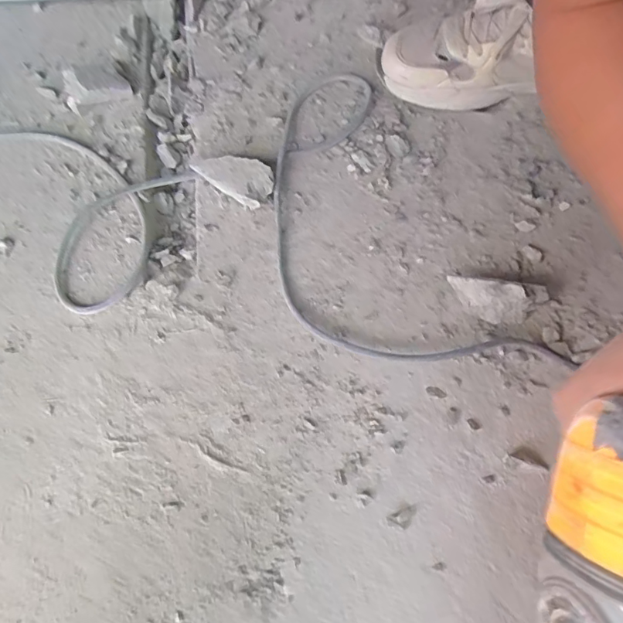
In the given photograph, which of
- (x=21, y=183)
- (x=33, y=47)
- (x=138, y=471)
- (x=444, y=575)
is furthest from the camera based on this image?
(x=33, y=47)

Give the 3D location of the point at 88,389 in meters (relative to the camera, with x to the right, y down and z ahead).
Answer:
(-0.209, 0.073, 0.464)

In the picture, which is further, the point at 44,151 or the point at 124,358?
the point at 44,151

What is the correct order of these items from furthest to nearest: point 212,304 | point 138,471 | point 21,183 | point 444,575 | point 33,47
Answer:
1. point 33,47
2. point 21,183
3. point 212,304
4. point 138,471
5. point 444,575

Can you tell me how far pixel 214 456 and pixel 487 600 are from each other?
9.74 inches

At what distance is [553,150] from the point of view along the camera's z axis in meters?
0.542

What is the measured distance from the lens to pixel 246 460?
43.2 cm

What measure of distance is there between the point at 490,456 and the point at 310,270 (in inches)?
9.45

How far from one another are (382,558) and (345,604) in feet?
0.149

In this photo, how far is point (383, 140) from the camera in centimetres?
54.2

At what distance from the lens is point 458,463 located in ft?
1.400

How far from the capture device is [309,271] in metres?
0.501

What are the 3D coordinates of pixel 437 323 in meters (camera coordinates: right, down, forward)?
(0.120, 0.011, 0.473)

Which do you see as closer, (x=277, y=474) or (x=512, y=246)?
(x=277, y=474)

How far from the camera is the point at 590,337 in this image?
1.519ft

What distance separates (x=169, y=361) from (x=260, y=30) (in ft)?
1.496

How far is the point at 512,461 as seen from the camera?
0.416 metres

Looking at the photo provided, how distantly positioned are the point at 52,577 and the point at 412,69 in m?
0.588

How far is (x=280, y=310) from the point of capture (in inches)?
19.14

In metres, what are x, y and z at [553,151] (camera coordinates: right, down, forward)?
(0.264, -0.175, 0.542)

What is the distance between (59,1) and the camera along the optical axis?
2.262 feet

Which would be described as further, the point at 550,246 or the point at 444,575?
the point at 550,246

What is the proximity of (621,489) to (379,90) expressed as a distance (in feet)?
1.650
